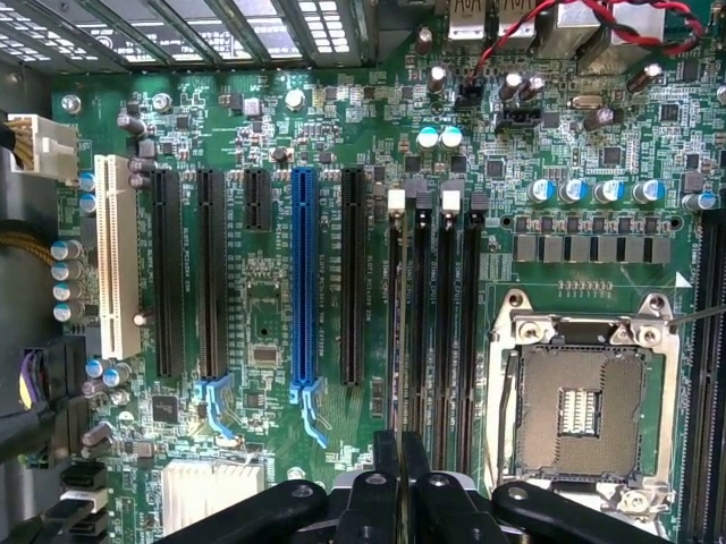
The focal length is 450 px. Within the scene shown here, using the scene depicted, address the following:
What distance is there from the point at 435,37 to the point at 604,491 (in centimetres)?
20.2

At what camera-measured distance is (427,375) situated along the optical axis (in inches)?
7.55

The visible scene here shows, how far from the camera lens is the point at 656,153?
6.98 inches

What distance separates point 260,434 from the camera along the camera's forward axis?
0.203m

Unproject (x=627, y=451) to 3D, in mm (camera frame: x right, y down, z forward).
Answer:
(113, 74, 187)

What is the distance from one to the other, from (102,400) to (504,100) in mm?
223

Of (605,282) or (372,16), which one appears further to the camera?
(605,282)

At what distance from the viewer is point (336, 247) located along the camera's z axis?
0.629 feet

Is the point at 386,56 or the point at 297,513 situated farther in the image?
the point at 386,56

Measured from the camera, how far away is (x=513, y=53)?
0.584 ft

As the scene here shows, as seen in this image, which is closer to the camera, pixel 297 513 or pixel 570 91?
pixel 297 513

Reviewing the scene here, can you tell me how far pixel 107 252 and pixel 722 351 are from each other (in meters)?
0.257

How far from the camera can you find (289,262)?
7.68 inches

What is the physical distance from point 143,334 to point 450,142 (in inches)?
6.23

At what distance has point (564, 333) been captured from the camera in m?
0.185

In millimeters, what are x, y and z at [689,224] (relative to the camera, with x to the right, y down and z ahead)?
(132, -21, 178)

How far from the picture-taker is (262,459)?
0.203 meters

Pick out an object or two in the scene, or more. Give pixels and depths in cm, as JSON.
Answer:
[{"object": "bare processor socket", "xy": [590, 397], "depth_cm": 18.6}]
